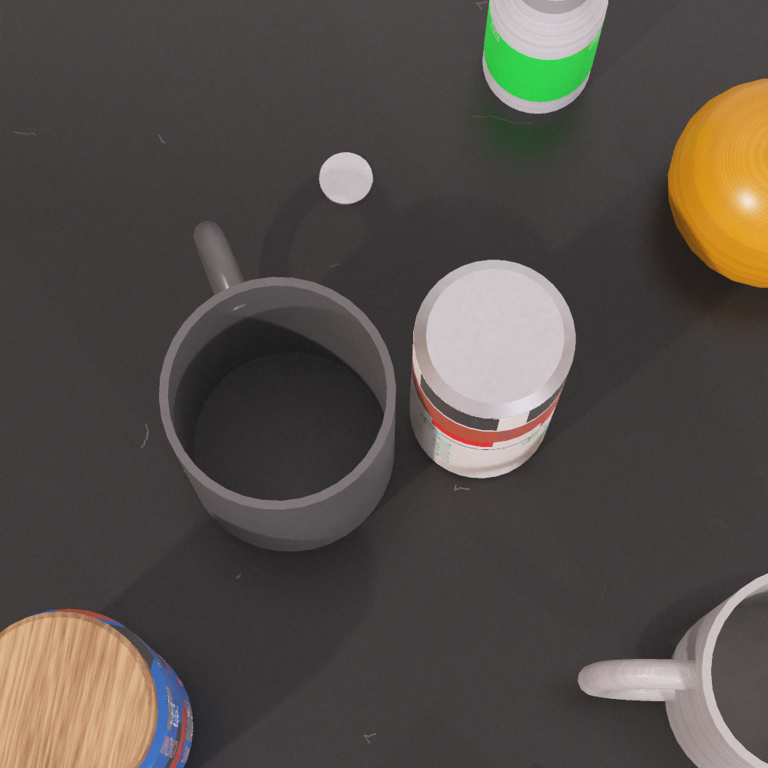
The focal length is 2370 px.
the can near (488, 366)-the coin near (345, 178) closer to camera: can
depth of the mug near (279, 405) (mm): 898
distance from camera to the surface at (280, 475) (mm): 893
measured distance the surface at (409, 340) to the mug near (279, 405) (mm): 56
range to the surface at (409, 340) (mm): 907
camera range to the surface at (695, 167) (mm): 860
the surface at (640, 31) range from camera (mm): 931
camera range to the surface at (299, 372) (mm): 901
